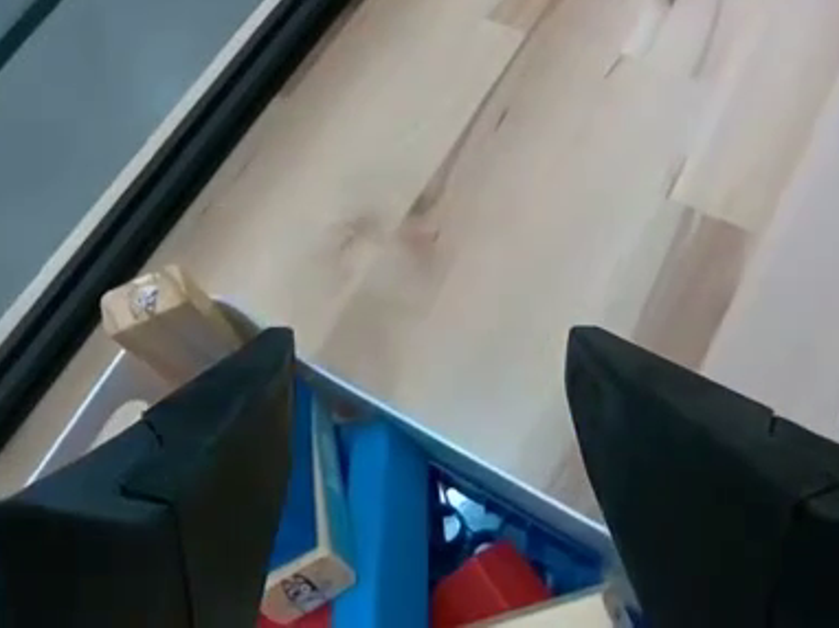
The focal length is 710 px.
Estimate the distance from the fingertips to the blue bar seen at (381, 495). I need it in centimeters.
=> 10.7 cm
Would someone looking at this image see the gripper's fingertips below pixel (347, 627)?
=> no
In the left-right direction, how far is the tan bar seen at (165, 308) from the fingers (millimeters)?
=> left: 65 mm
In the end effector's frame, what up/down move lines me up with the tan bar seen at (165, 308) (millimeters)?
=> down: 29 mm
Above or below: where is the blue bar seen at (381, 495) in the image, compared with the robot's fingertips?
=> below
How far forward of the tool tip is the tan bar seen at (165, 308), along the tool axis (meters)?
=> 0.080 m
